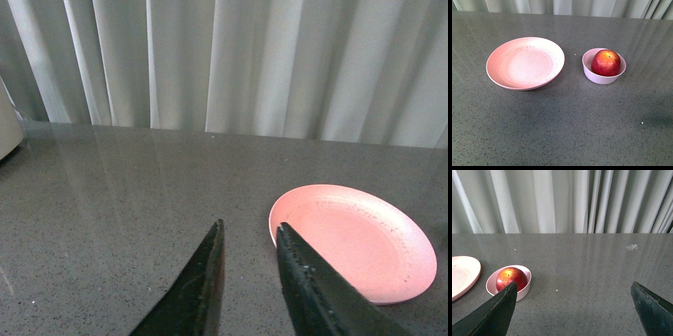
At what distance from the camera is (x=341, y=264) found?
0.382 m

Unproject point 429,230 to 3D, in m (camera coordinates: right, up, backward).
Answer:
(0.334, -0.094, -0.448)

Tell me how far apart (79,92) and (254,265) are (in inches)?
26.52

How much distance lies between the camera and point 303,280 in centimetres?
7.2

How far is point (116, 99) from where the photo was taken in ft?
2.374

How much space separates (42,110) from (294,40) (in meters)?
0.715

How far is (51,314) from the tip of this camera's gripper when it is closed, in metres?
0.330

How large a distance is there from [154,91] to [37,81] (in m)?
0.331

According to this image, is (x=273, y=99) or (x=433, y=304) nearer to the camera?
(x=433, y=304)

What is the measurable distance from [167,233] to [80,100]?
1.797 ft

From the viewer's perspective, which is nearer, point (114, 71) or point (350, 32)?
point (350, 32)

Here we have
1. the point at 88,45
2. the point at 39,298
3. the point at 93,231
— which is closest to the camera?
the point at 39,298

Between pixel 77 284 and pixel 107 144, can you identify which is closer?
pixel 77 284

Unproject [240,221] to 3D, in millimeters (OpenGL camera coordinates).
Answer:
(29, -82, -456)

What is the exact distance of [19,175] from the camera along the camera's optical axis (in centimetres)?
56.4

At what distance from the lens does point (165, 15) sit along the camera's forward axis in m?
0.596

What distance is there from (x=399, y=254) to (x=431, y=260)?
39mm

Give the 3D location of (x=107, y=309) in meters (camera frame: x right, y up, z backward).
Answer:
(-0.136, -0.161, -0.324)

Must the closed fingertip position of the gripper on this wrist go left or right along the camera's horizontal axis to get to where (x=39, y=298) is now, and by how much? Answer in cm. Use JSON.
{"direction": "left", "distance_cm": 23.2}

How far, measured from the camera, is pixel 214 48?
618 mm

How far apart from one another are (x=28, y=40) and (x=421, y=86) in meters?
0.930

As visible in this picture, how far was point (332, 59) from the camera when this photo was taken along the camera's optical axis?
63.3 centimetres

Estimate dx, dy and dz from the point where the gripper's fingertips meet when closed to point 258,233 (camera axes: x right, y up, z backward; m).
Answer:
(0.046, -0.075, -0.331)

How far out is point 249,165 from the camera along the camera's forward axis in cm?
61.0

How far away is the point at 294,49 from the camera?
60.0 cm

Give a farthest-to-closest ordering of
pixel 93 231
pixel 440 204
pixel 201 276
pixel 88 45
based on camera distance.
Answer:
1. pixel 88 45
2. pixel 440 204
3. pixel 93 231
4. pixel 201 276

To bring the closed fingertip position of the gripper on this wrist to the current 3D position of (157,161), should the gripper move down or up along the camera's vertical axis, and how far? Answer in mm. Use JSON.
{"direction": "up", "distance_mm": 45}
